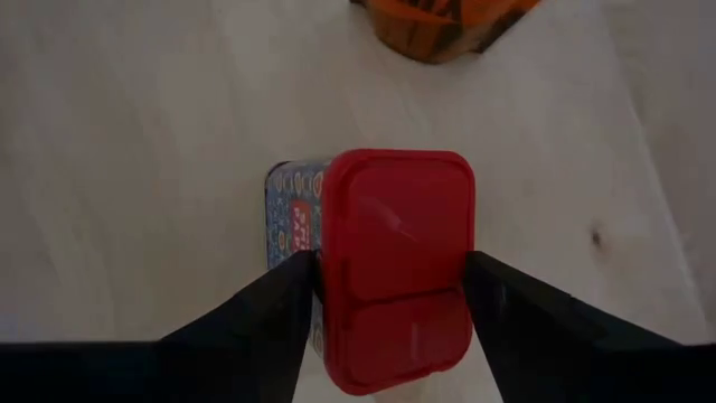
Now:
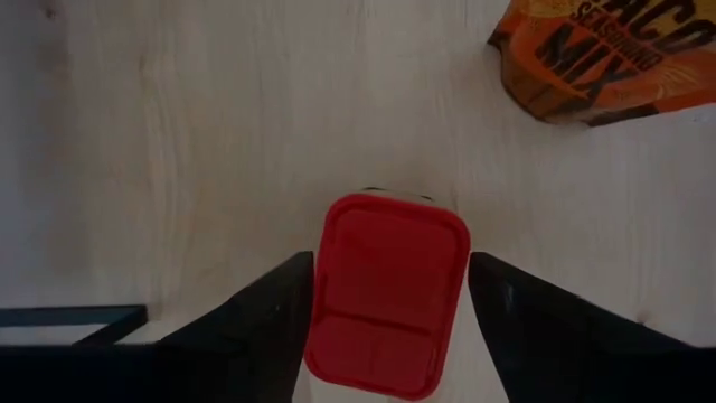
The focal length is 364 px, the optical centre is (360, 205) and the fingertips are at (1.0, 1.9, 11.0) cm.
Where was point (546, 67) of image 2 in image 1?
[401, 2]
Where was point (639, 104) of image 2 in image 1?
[506, 9]
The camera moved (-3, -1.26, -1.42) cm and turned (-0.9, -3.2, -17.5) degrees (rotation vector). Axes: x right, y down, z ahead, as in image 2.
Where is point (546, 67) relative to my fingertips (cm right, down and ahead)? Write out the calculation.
Same point in image 1: (401, 2)
Lens distortion: small
With the camera's turn undone = (401, 2) rotated by (0.9, 3.2, 17.5) degrees = (483, 17)
Parallax in x = 483 - 546 = -63 px
Pixels from centre = 483 - 360 = 123 px
Depth = (focal length * move right - pixels from centre * move ahead) / parallax = (364 * (-3) - 123 * (-1.42)) / (-63) = (-1092 - (-174.66)) / (-63) = -917.34 / (-63) = 14.6 cm
Right of the camera = (x - centre x) * depth / focal length = (546 - 360) * 14.6 / 364 = 7.5 cm
Down from the camera = (y - centre y) * depth / focal length = (67 - 205) * 14.6 / 364 = -5.5 cm
Offset = (right, down, depth) - fingertips = (7.5, -5.5, 14.6) - (1.0, 1.9, 11.0) = (6.5, -7.4, 3.6) cm
Between the fingers? no
